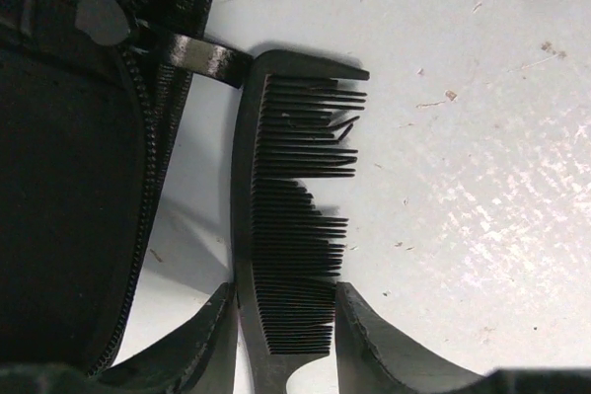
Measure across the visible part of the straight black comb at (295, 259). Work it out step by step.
Actual size ≈ 3.7 cm
Edge pixels: (232, 251), (340, 266)
Size in the image = √((340 − 232)² + (266 − 251)²) = 109 px
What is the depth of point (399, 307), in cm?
16.1
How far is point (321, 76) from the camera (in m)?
0.106
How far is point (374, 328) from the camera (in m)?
0.098
